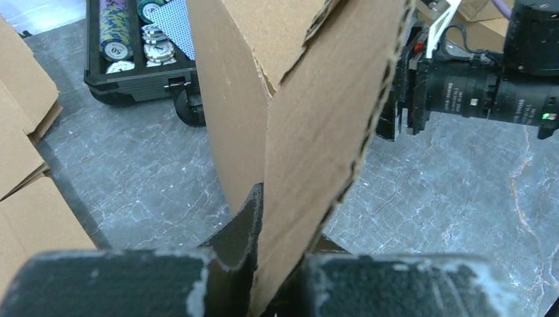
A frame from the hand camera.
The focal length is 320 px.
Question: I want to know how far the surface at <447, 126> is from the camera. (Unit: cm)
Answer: 46.8 centimeters

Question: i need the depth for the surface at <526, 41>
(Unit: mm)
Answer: 237 millimeters

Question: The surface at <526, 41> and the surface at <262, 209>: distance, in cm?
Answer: 25.2 centimeters

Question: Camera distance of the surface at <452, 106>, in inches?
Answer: 12.1 inches

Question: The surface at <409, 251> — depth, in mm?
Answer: 371 millimeters

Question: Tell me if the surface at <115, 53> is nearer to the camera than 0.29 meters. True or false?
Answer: false

